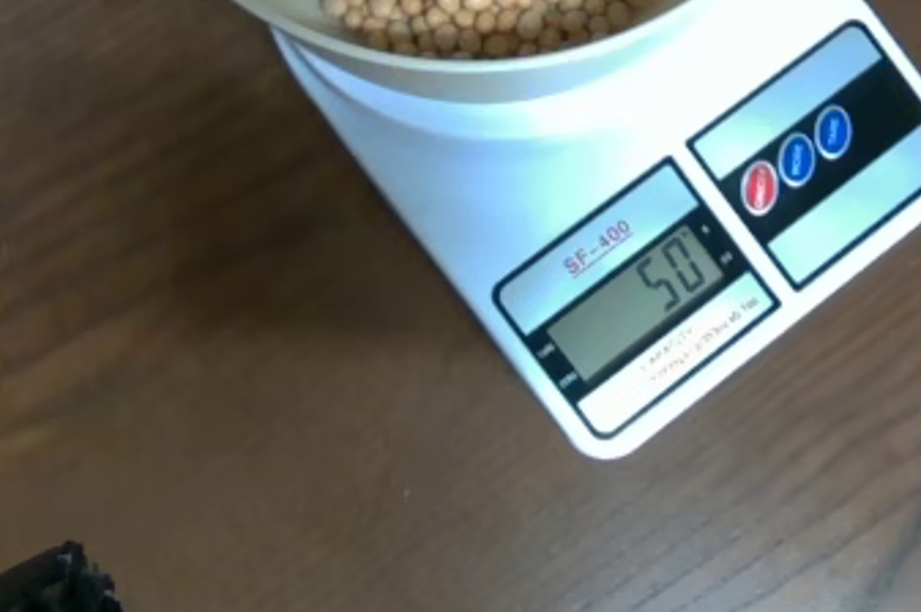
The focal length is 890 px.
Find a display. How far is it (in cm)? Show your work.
Location: (670, 274)
Edges: (566, 354), (706, 249)
Size in the image = √((706 − 566)² + (354 − 249)²) = 175 px
Real size ≈ 5.1 cm
Depth = focal length × real size ÷ size in the image = 890 × 5.1 ÷ 175 = 25.9 cm
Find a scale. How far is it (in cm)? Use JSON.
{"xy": [646, 211], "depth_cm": 25.9}
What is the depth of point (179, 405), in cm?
26.7
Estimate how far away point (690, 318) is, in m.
0.259
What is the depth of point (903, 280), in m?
0.277
